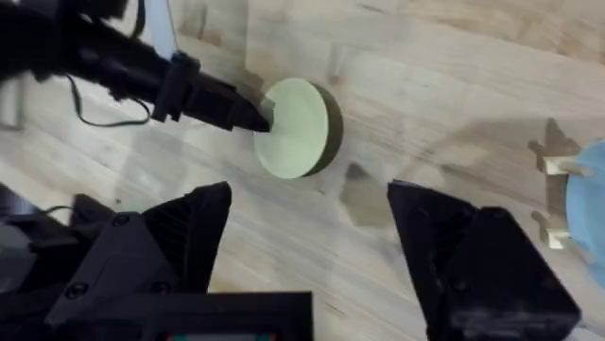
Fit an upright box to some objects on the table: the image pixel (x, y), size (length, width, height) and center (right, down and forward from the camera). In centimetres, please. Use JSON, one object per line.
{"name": "pale green round disc", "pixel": [297, 140], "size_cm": [11.2, 9.1, 2.7], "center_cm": [-1.0, -4.8, 40.2]}

